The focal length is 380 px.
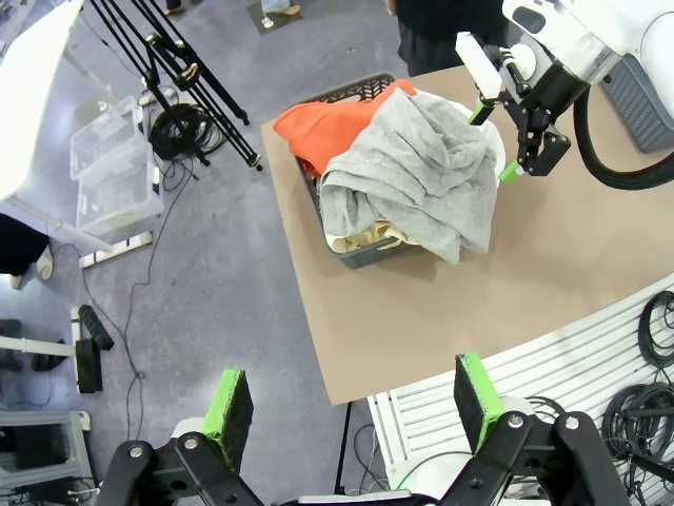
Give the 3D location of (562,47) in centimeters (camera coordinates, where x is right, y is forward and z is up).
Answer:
(21.6, 27.9, 19.5)

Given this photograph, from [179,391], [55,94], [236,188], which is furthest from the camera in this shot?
[55,94]

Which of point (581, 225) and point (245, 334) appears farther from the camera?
point (245, 334)

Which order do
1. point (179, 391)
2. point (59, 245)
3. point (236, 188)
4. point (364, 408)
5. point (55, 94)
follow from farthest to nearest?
point (55, 94), point (59, 245), point (236, 188), point (179, 391), point (364, 408)

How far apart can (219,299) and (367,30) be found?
65.95 inches

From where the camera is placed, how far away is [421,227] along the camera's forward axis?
20.76 inches

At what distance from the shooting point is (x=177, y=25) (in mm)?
2264

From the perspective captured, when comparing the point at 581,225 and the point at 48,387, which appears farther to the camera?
the point at 48,387

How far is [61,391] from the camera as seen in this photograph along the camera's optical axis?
5.384 ft

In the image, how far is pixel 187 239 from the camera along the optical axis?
174.5 cm

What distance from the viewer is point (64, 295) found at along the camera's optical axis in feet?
5.895

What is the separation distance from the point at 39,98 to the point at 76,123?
1404 millimetres

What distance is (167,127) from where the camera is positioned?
1955mm

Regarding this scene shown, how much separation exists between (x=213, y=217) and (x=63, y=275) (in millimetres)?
1054

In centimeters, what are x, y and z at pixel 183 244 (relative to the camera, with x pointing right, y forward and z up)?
(-73.2, 174.4, 4.6)

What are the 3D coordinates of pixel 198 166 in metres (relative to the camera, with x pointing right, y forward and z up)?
(-0.707, 1.851, 0.452)

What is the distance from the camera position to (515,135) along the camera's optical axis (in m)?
0.696

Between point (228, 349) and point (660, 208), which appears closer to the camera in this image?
point (660, 208)

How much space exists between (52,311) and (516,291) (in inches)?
91.19

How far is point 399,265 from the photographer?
0.674m

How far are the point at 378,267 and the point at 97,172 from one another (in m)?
1.901

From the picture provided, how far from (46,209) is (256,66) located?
1684mm

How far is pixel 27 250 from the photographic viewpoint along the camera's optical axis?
5.524 ft
